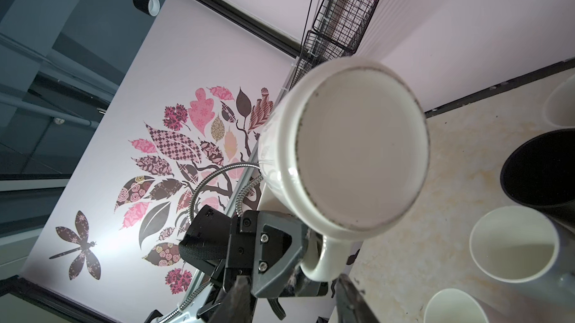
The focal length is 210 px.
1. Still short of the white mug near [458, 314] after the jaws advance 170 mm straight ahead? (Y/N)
N
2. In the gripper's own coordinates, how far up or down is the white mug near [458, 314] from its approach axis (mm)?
201 mm down
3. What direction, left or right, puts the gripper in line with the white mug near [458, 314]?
Right
